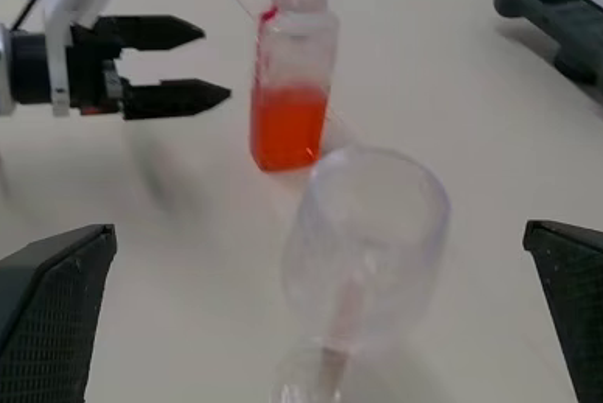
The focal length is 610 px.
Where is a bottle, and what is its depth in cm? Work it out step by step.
Location: (297, 30)
Edge pixels: (256, 66), (331, 73)
Size in pixels = √((331 − 256)² + (73 − 66)²) = 75 px
Real size ≈ 5.7 cm
Distance from the camera = focal length × real size ÷ size in pixels = 610 × 5.7 ÷ 75 = 46.4 cm
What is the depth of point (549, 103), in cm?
60.6
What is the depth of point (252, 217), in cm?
46.5
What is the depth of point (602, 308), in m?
0.083
